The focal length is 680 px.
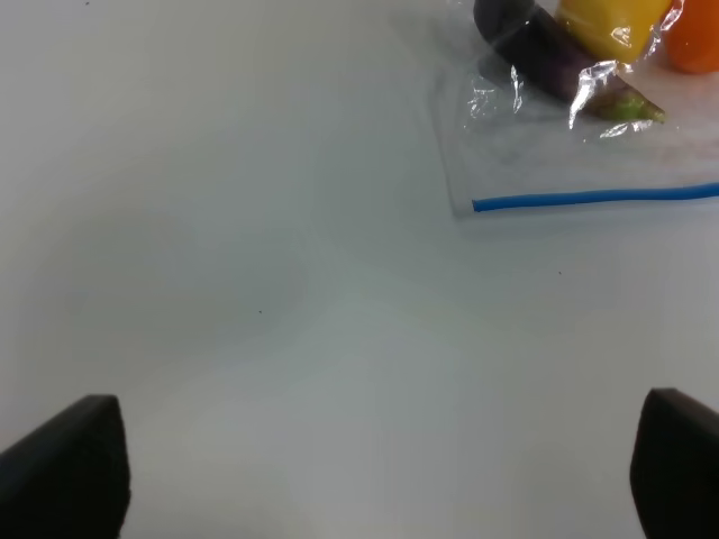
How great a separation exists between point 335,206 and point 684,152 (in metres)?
0.253

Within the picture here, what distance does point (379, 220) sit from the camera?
43.5 cm

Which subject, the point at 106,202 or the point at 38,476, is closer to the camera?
the point at 38,476

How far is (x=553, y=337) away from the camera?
0.387 metres

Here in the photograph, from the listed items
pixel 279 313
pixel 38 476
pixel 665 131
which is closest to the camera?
pixel 38 476

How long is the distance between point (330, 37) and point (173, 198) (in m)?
0.203

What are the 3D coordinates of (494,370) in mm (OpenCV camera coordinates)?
(71, 53, 373)

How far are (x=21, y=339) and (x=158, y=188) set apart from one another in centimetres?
12.7

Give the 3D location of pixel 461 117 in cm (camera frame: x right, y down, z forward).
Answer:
(7.0, -11.4, 49.8)

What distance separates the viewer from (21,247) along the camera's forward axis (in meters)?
0.409

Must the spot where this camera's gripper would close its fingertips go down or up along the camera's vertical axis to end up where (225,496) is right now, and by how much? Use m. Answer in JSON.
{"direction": "down", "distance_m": 0.076}

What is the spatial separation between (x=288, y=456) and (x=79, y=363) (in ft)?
0.407

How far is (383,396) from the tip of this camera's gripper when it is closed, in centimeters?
23.9

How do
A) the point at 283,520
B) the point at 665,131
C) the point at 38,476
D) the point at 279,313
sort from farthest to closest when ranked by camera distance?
the point at 665,131 → the point at 279,313 → the point at 283,520 → the point at 38,476

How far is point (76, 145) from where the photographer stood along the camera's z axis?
0.462 metres

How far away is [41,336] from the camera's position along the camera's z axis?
373mm

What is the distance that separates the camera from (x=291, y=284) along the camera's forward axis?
401mm

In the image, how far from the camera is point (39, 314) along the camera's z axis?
0.381 m

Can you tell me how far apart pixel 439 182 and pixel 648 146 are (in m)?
0.157

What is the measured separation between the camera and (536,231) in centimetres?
43.5

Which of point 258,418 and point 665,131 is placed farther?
point 665,131

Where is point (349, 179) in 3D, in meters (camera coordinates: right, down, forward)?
(-0.011, -0.064, 0.456)

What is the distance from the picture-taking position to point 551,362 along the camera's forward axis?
1.239 ft

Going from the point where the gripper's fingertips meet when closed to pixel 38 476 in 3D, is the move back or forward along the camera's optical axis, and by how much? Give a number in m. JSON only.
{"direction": "back", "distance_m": 0.033}

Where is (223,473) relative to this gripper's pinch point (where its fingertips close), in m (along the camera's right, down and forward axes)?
(-0.073, 0.067, 0.210)

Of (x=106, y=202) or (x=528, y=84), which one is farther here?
(x=528, y=84)

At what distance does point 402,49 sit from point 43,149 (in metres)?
0.275
